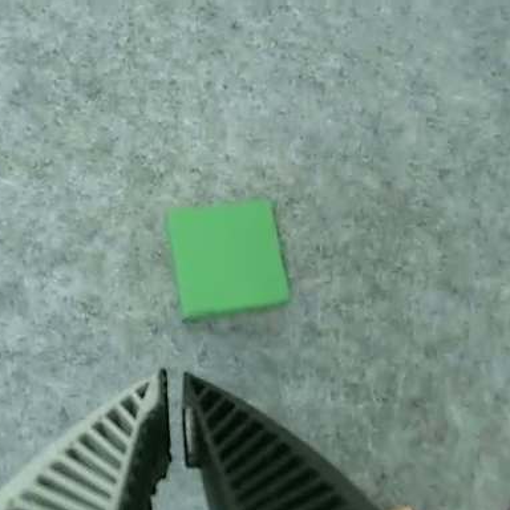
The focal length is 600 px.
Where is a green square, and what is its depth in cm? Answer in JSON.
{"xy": [227, 256], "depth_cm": 17.3}
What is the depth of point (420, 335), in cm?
18.9
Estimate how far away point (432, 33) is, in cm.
20.0
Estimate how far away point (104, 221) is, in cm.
17.3
